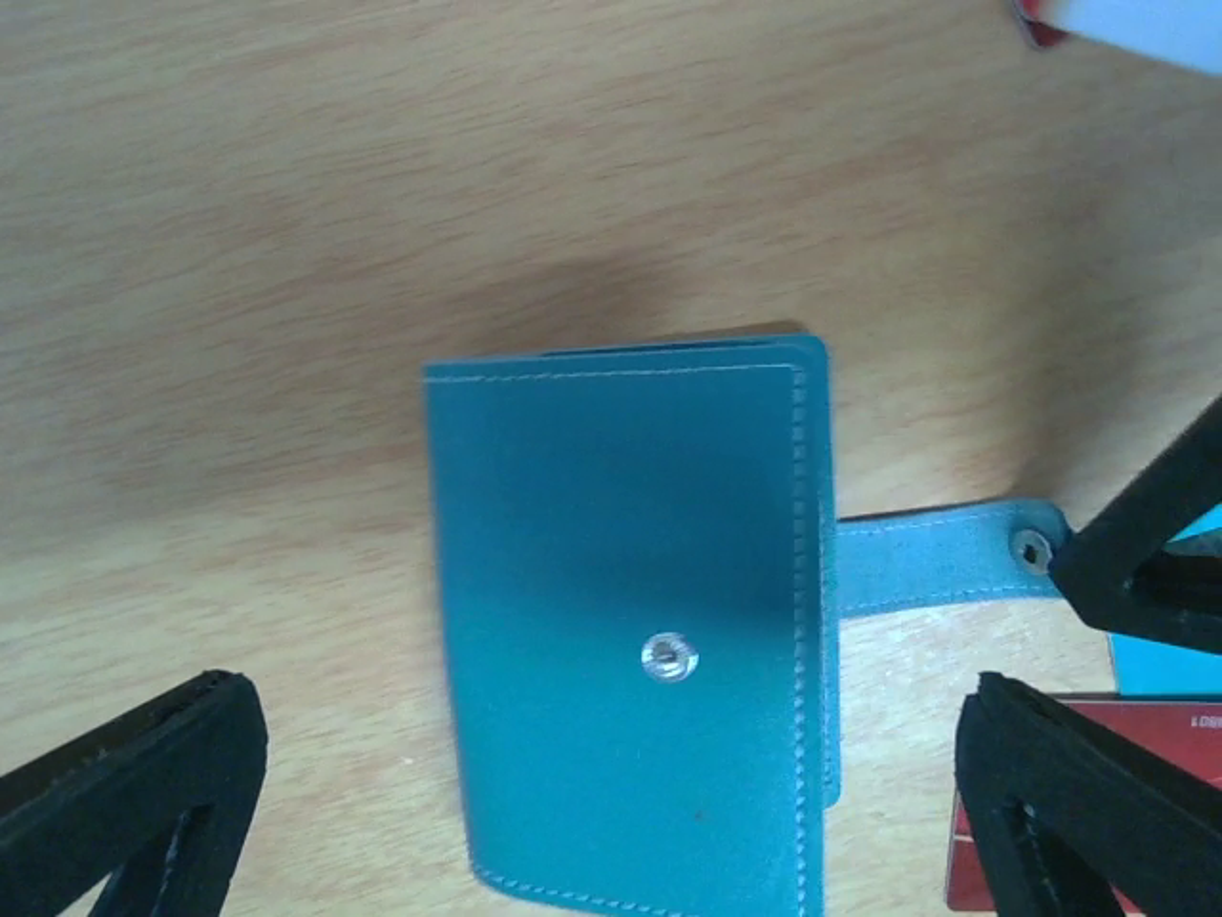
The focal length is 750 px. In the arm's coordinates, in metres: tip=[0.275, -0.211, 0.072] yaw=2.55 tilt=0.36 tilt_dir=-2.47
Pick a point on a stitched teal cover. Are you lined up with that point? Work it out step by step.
Stitched teal cover: pixel (631, 495)
Spot straight below the gripper: (588, 622)
Offset right in the picture ≈ 0.007 m
Offset up in the picture ≈ 0.022 m
Picture right, in the arm's axes = (cos(yaw), sin(yaw)) = (cos(2.55), sin(2.55)) = (-0.830, 0.558)
Picture up, in the arm's axes = (-sin(yaw), cos(yaw)) = (-0.558, -0.830)
Move = offset right × picture right + offset up × picture up = 0.007 × (-0.830, 0.558) + 0.022 × (-0.558, -0.830) = (-0.018, -0.014) m
Goal = tip + move = (0.275, -0.211) + (-0.018, -0.014) = (0.257, -0.225) m
Length of the move = √((-0.018)² + (-0.014)²) = 0.023 m
Lined up (within 0.02 m)? 0.023 ≥ 0.02, so no
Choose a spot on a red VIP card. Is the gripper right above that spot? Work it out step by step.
Red VIP card: pixel (1180, 730)
Spot straight below the gripper: (588, 622)
Offset right in the picture ≈ 0.139 m
Offset up in the picture ≈ -0.038 m
Picture right, in the arm's axes = (cos(yaw), sin(yaw)) = (cos(2.55), sin(2.55)) = (-0.830, 0.558)
Picture up, in the arm's axes = (-sin(yaw), cos(yaw)) = (-0.558, -0.830)
Move = offset right × picture right + offset up × picture up = 0.139 × (-0.830, 0.558) + (-0.038) × (-0.558, -0.830) = (-0.094, 0.109) m
Goal = tip + move = (0.275, -0.211) + (-0.094, 0.109) = (0.181, -0.102) m
Length of the move = √((-0.094)² + 0.109²) = 0.144 m
Lined up (within 0.02 m)? 0.144 ≥ 0.02, so no
